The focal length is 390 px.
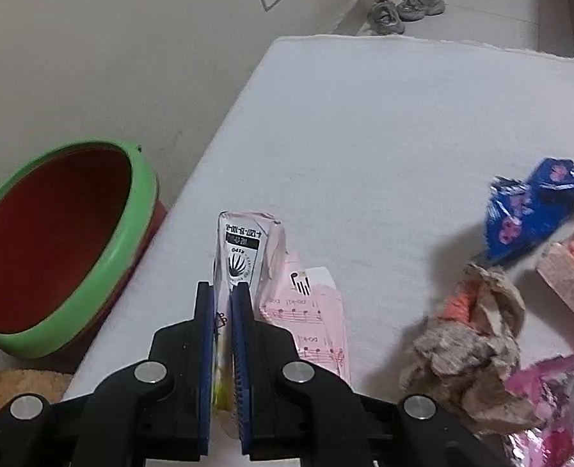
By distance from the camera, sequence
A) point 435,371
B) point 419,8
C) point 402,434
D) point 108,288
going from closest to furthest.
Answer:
point 402,434 < point 435,371 < point 108,288 < point 419,8

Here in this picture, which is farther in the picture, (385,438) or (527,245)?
(527,245)

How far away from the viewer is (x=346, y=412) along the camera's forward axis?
0.07 metres

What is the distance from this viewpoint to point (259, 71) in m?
0.39

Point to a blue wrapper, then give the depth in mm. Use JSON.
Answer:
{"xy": [532, 205], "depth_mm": 204}

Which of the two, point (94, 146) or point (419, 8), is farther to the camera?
point (419, 8)

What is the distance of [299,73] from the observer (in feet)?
1.23

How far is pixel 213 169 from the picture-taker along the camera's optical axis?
33.7 centimetres

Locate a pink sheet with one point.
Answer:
(312,326)

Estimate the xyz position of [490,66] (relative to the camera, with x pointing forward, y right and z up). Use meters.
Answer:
(0.315, 0.202, 0.151)

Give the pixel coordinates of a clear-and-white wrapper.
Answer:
[246,246]

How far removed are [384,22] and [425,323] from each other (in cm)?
110.0

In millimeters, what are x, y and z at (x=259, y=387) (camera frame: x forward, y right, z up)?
(79, -5, -33)

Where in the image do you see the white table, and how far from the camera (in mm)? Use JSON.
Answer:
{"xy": [378, 125], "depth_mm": 315}

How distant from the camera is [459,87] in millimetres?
313

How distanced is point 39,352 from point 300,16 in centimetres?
92.2

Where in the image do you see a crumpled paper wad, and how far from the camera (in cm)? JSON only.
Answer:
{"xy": [470, 337], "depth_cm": 15.9}

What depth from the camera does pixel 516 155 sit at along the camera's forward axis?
0.27m

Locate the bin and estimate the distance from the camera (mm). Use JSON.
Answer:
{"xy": [149, 208], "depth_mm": 299}

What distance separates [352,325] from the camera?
0.24m

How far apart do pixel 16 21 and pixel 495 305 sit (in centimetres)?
58.5

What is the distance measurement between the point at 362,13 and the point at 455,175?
1.08m

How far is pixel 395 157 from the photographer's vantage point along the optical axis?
29.5 cm
